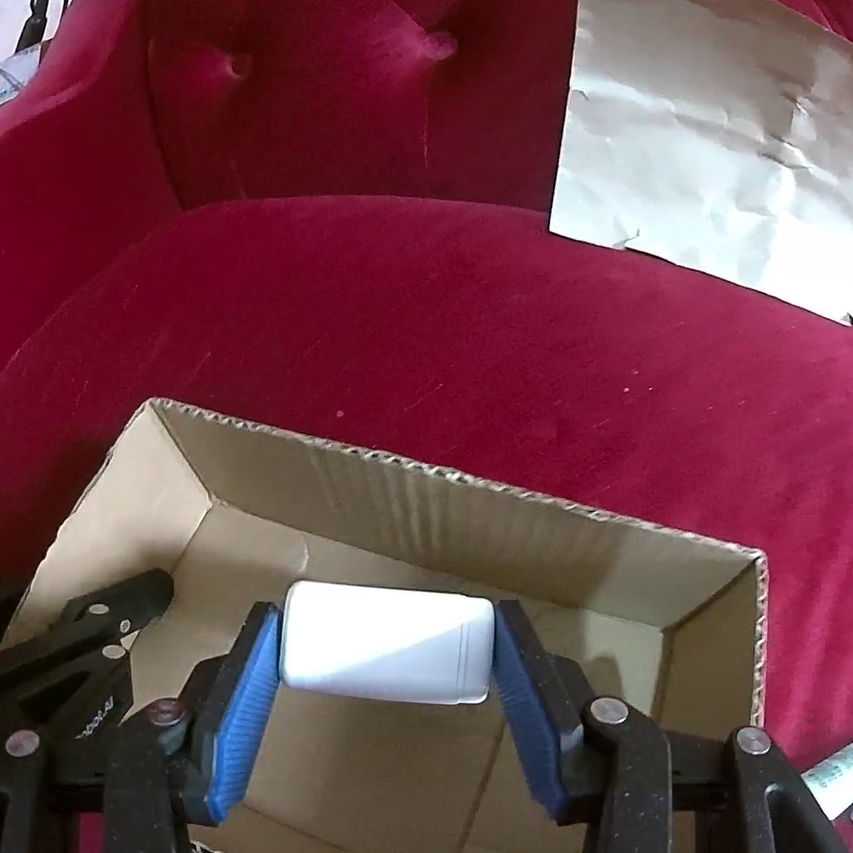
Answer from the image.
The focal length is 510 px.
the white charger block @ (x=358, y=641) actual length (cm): 5
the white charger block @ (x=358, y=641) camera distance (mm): 106
